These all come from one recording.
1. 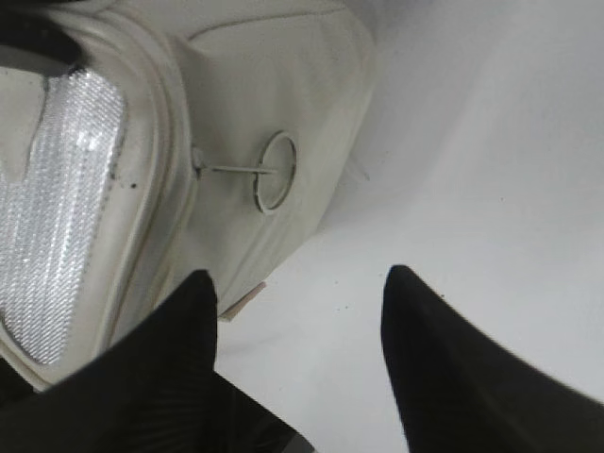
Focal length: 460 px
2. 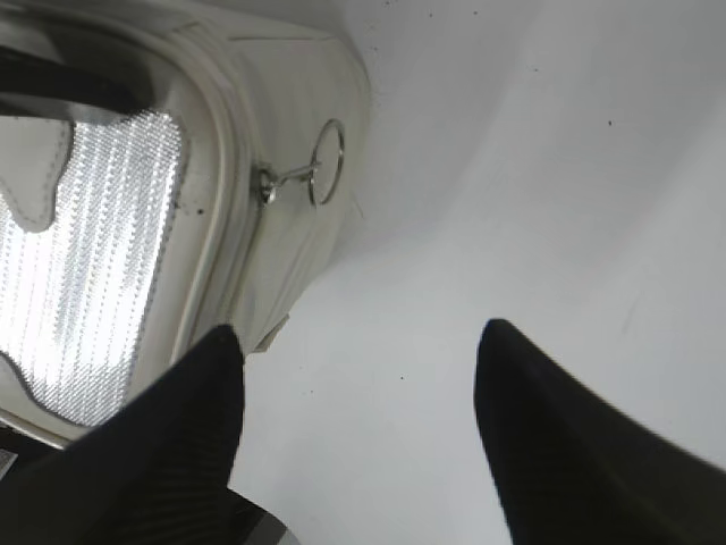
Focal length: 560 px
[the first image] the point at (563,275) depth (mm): 217
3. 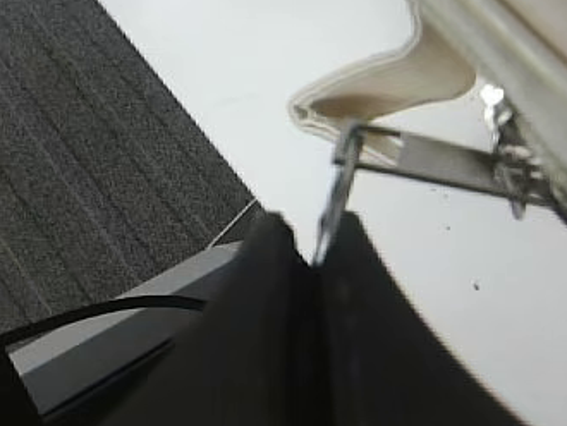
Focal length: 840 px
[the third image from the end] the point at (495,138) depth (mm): 216
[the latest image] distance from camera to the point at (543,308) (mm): 240
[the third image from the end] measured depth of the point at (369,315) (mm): 261
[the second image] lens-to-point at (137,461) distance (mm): 72
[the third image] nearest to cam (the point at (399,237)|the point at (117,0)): point at (399,237)
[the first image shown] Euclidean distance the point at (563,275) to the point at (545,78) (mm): 90
